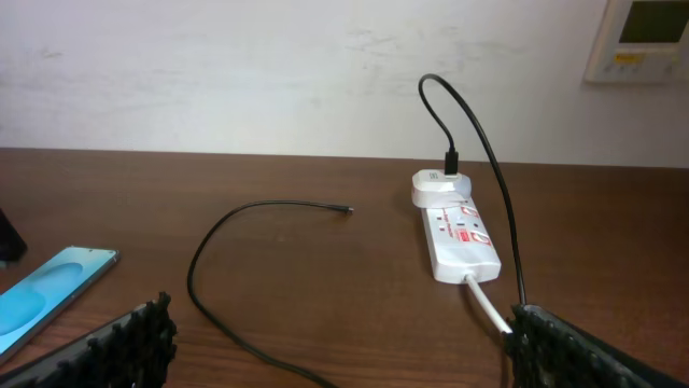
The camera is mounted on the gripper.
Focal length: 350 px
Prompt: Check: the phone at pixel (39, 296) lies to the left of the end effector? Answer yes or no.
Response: yes

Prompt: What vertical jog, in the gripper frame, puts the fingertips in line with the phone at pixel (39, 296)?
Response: In the end effector's frame, the vertical correction needed to align with the phone at pixel (39, 296) is 0.150 metres down.

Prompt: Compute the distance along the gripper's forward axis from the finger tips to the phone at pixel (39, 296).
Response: The axial distance from the jaws to the phone at pixel (39, 296) is 0.179 metres.

